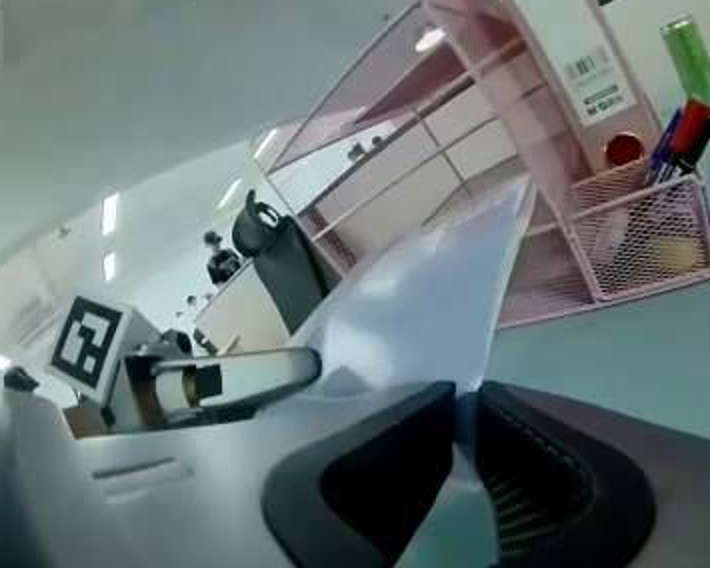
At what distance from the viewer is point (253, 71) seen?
109.59 inches

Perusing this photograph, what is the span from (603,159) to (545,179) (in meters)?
0.062

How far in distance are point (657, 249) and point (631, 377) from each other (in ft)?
0.274

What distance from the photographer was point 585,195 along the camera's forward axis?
0.163 m

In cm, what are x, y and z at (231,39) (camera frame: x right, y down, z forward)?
(-139.6, -223.8, 248.1)

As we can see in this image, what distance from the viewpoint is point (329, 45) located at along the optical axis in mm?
3241

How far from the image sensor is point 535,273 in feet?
0.846

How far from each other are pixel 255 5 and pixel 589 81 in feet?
12.205

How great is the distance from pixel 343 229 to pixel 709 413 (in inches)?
40.00

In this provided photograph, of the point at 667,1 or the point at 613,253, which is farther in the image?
the point at 667,1

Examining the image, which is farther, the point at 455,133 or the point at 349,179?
the point at 349,179

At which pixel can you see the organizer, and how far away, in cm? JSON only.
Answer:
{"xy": [627, 259], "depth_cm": 14.0}

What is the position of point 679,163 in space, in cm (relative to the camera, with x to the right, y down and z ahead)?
(17.1, -6.3, 9.1)

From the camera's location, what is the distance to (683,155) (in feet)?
0.286

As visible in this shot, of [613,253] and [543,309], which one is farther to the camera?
[543,309]

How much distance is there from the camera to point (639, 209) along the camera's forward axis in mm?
117

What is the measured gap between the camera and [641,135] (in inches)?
4.90

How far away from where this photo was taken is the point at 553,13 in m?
0.116
